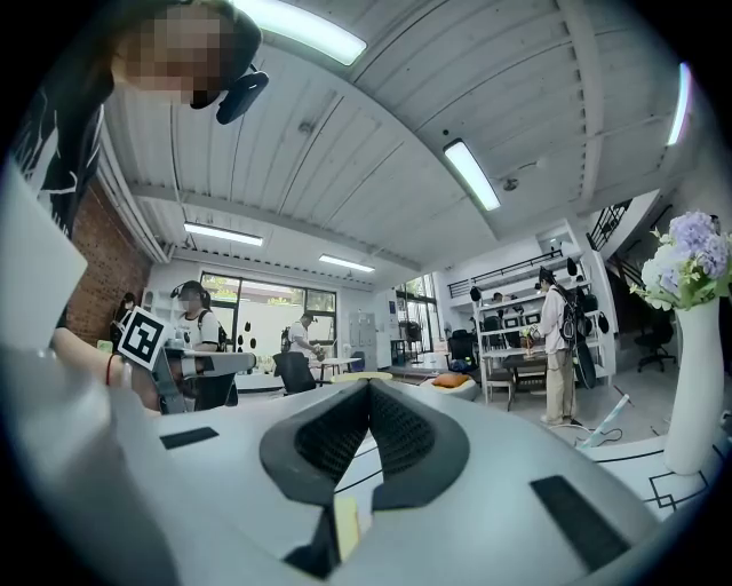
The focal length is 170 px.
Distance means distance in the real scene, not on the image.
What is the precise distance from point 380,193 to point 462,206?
1.282 metres

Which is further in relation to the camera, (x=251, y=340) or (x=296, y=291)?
(x=296, y=291)

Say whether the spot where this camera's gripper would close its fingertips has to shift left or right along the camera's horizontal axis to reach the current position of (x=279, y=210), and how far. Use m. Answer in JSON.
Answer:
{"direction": "left", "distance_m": 1.310}

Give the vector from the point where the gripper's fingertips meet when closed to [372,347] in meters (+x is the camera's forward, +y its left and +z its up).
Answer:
(4.543, -0.084, -1.387)

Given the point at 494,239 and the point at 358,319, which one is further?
the point at 358,319

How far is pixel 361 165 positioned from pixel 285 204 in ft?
3.932

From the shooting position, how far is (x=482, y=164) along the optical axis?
1.558m

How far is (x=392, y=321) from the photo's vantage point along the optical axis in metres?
5.574

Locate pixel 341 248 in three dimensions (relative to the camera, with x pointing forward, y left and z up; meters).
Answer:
(3.375, 0.564, 0.930)

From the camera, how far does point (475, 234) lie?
9.648 ft

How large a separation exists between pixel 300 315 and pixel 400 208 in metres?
3.514

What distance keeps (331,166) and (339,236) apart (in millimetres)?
1331

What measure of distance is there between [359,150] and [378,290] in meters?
4.135

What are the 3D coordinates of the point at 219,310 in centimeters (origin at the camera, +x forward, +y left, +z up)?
(325.7, 349.3, -36.0)

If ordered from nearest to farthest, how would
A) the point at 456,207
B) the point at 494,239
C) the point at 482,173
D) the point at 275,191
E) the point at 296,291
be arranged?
the point at 482,173 < the point at 275,191 < the point at 456,207 < the point at 494,239 < the point at 296,291

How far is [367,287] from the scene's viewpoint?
530.2 centimetres

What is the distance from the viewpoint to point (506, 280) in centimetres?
263.1

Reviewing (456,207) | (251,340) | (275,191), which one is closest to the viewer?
(275,191)

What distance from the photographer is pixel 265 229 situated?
2.574m

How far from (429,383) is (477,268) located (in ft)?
14.387

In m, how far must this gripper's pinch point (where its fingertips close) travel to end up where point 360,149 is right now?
2.089

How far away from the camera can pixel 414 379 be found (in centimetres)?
367.9

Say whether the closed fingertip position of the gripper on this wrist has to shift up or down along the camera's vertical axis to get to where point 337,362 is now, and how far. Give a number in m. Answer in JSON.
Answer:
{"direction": "down", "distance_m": 1.051}

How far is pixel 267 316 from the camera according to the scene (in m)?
3.864

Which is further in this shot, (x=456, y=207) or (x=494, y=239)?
(x=494, y=239)

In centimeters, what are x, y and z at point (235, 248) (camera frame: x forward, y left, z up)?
(300.1, 279.8, 96.5)

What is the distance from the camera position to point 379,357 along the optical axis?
478.1 cm
